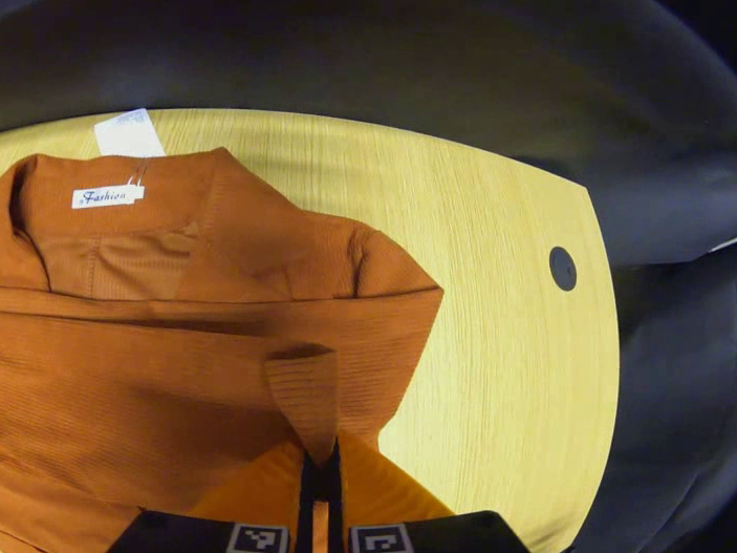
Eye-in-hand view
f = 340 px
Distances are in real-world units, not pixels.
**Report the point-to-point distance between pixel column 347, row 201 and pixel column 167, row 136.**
The distance is about 15.3 cm.

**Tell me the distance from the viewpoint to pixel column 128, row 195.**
About 17.7 cm.

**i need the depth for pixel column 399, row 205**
Estimated at 25.8 cm.

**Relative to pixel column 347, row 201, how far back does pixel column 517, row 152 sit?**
7.8 cm farther.

